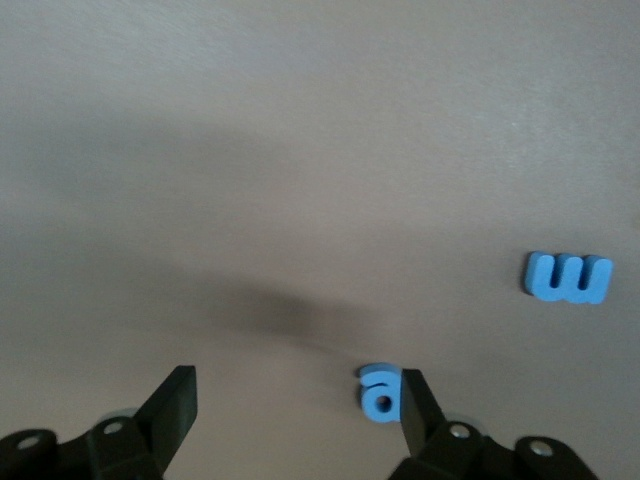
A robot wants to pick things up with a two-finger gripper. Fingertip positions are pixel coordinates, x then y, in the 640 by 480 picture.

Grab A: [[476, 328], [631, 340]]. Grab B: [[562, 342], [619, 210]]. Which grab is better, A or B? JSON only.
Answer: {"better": "B", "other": "misses"}

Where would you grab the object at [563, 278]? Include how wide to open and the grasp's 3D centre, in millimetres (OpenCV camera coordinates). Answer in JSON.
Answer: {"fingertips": [[555, 318], [572, 231]], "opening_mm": 46, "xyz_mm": [121, 16, 194]}

